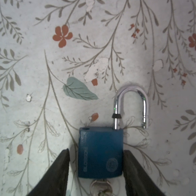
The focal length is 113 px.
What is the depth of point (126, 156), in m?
0.09
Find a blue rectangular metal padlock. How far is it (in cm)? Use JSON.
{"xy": [100, 162], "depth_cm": 8.9}
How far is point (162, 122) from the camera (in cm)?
10.5
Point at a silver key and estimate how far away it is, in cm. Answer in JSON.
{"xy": [100, 186], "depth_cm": 9.7}
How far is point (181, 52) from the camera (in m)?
0.11
